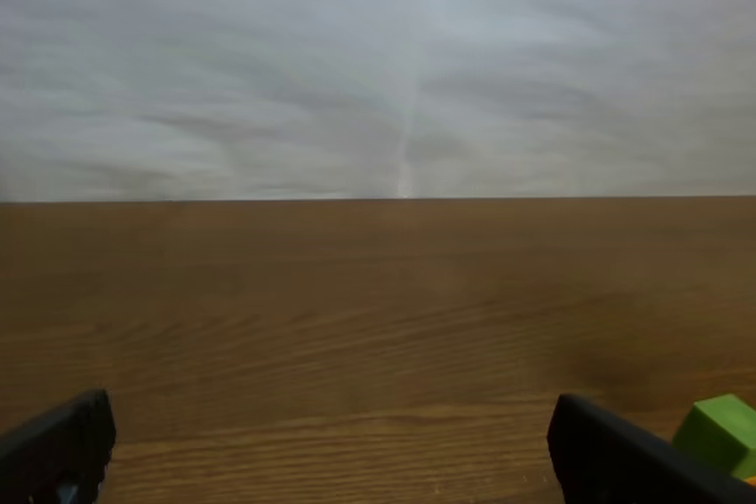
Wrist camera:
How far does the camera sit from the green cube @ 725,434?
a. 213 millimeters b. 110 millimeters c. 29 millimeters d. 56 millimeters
a.
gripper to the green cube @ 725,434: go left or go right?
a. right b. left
a.
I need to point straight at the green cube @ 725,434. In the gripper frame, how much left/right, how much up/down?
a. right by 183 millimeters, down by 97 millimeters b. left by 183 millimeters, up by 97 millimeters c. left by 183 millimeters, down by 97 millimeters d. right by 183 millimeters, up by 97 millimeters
a.
